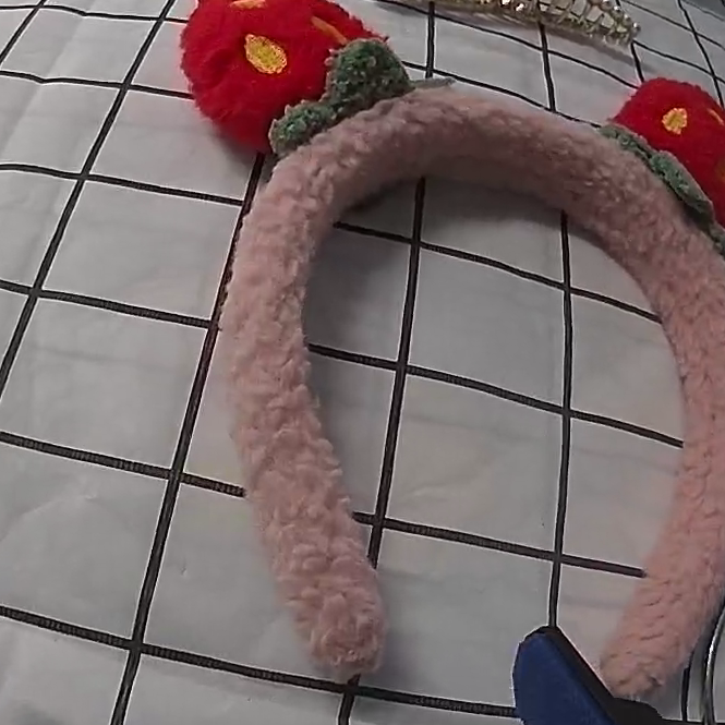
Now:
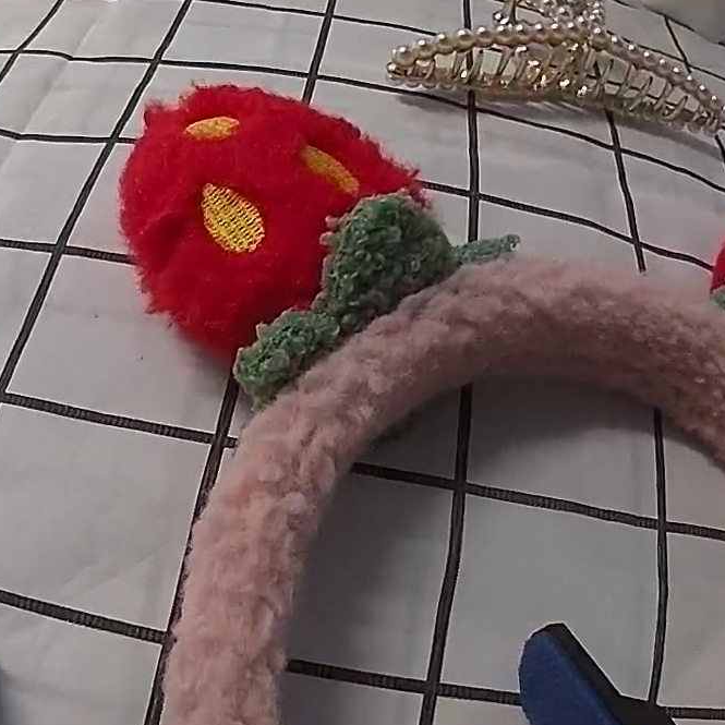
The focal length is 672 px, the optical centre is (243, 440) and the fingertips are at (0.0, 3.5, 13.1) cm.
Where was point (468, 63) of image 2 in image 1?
out of view
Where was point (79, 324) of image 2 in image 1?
[143, 134]
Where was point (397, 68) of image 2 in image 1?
out of view
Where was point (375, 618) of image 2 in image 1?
[357, 319]
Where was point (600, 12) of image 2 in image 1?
out of view
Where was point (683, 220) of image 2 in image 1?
[593, 102]
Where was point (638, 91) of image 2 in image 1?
[563, 9]
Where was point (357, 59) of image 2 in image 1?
out of view
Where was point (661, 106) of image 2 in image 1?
[582, 22]
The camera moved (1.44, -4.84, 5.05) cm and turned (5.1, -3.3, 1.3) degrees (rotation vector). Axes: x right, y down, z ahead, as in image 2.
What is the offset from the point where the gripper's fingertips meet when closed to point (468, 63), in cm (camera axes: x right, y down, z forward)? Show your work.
Same point in image 1: out of view, so can't triangulate
Estimated depth ≈ 16.3 cm
Right of the camera ≈ 6.4 cm
Down from the camera ≈ -10.8 cm
Offset = (right, down, depth) - fingertips = (6.4, -10.8, 16.3) - (0.0, 3.5, 13.1) = (6.4, -14.3, 3.2) cm
Between the fingers? no
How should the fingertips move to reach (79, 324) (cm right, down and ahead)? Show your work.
Same point in image 1: (143, 134)
Lens distortion: too large to triangulate
Estimated depth ≈ 13.9 cm
Right of the camera = (x - centre x) × depth / focal length = (79 - 243) × 13.9 / 672 = -3.4 cm
Down from the camera = (y - centre y) × depth / focal length = (324 - 440) × 13.9 / 672 = -2.4 cm
Offset = (right, down, depth) - fingertips = (-3.4, -2.4, 13.9) - (0.0, 3.5, 13.1) = (-3.4, -5.9, 0.8) cm
Between the fingers? no
